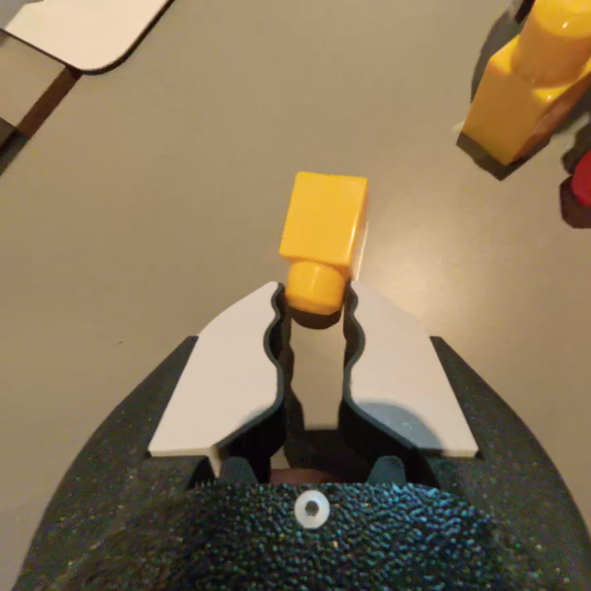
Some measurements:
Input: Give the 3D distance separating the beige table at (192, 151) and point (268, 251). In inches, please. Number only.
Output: 3.4
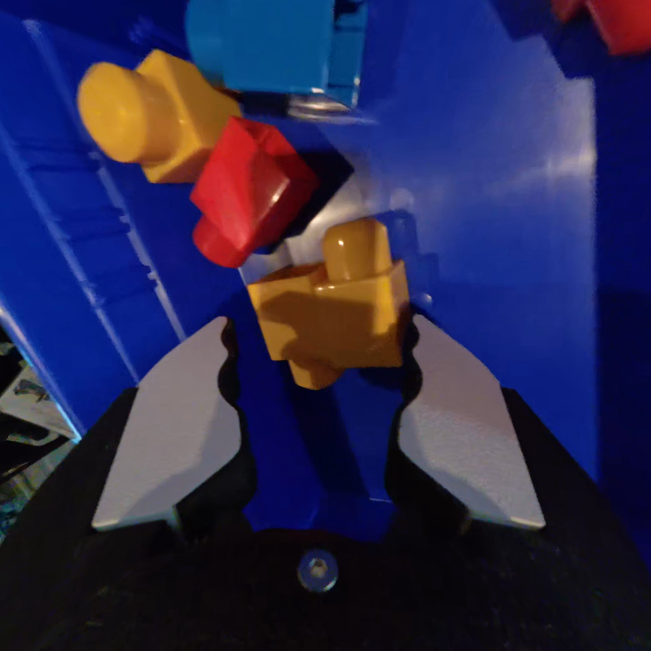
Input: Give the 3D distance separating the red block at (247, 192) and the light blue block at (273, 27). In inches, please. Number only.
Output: 1.9
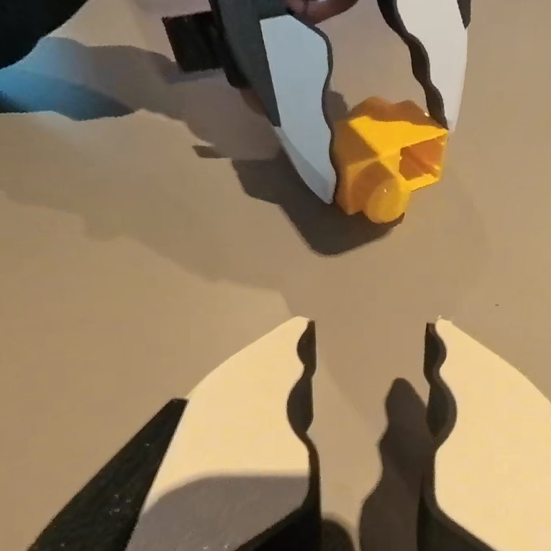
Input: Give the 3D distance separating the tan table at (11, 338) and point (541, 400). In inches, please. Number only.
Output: 8.9
